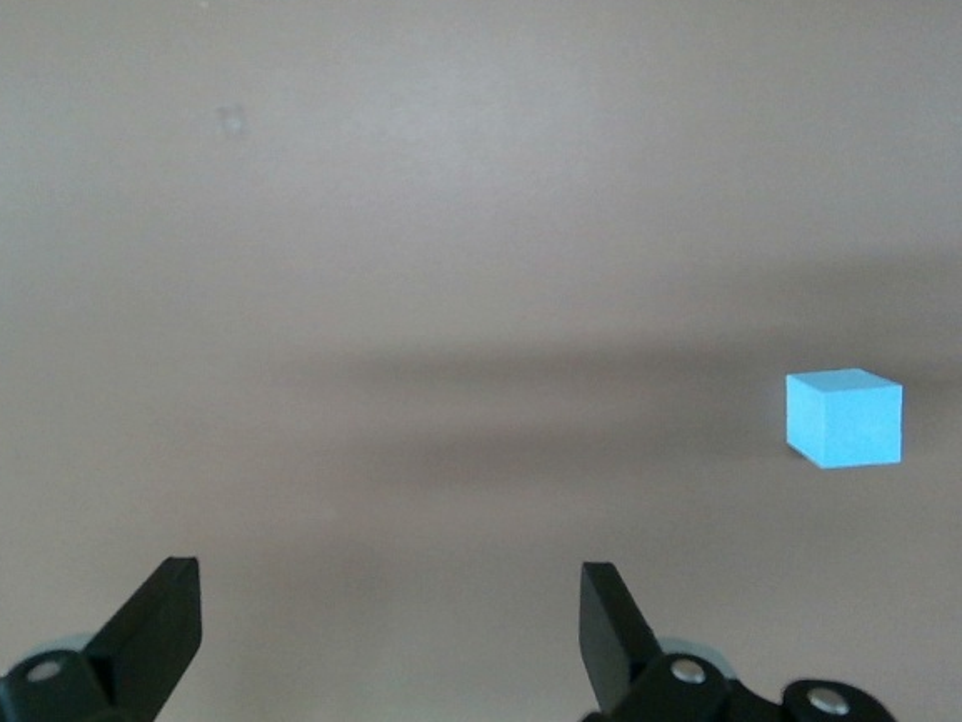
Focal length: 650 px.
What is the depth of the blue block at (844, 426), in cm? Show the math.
True size ≈ 8.2 cm
Edges: (844, 369), (844, 467)
Apparent size = 467 - 369 = 98 px
Depth = focal length × true size / apparent size = 650 × 8.2 / 98 = 54.4 cm
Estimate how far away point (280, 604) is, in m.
0.614
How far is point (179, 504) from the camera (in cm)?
59.9
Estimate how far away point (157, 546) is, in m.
0.608
